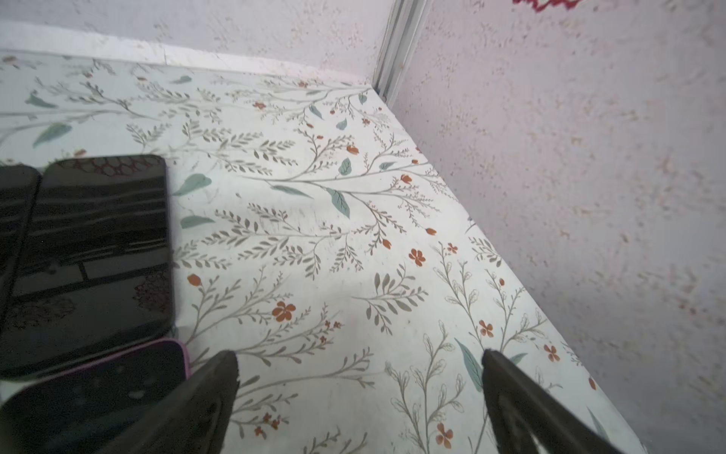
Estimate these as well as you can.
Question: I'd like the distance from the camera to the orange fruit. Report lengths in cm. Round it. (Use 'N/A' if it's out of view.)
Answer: N/A

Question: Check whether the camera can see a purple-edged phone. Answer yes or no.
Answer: yes

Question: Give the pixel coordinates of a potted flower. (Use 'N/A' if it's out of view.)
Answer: N/A

